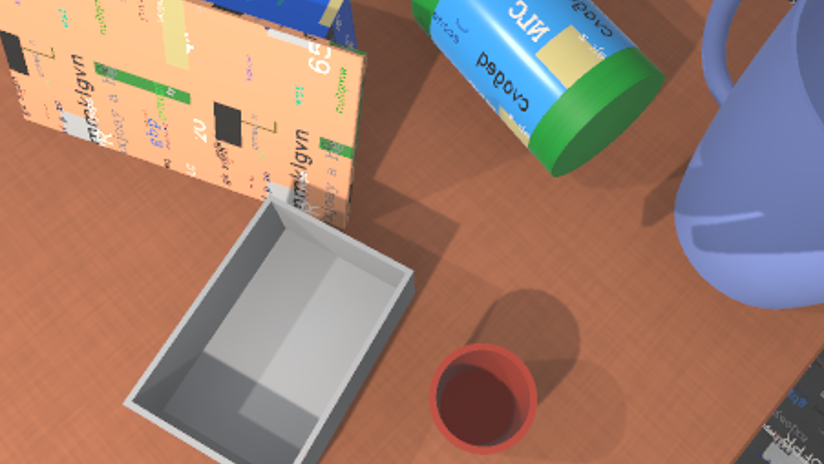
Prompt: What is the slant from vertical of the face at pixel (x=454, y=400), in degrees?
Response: Approximately 90 deg

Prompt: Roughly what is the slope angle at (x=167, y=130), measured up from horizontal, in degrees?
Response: Approximately 64 deg

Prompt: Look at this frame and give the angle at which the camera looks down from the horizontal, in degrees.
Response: Approximately 70 deg

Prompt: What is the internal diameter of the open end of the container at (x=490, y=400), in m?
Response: Approximately 0.033m

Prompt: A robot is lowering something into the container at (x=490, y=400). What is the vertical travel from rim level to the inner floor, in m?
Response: Approximately 0.031m

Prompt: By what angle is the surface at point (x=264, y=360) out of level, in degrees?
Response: Approximately 0 deg

